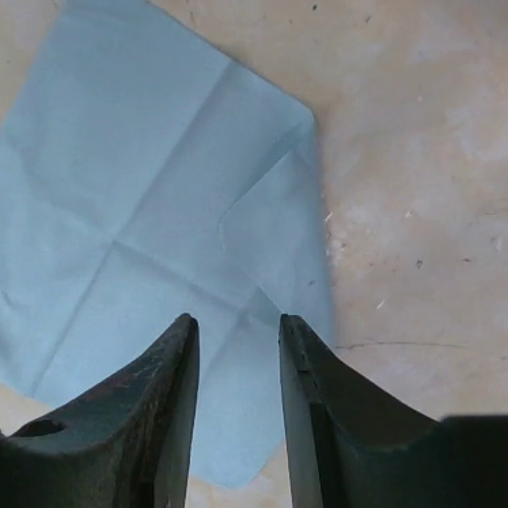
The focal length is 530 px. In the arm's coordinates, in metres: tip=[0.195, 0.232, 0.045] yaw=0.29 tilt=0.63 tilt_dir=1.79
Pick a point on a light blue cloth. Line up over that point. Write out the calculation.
Light blue cloth: pixel (141, 193)
Going straight down, the gripper lands at: (237, 286)
Gap right in the picture: about -0.031 m
Gap up in the picture: about 0.032 m
Picture right, in the arm's axes = (cos(yaw), sin(yaw)) = (cos(0.29), sin(0.29)) = (0.958, 0.286)
Picture up, in the arm's axes = (-sin(yaw), cos(yaw)) = (-0.286, 0.958)
Move = gap right * picture right + gap up * picture up = -0.031 * (0.958, 0.286) + 0.032 * (-0.286, 0.958) = (-0.039, 0.022) m
Goal = tip + move = (0.195, 0.232) + (-0.039, 0.022) = (0.156, 0.254) m
Length of the move = sqrt((-0.039)^2 + 0.022^2) = 0.045 m
Lined up to begin with (within 0.02 m)? 0.045 >= 0.02, so no
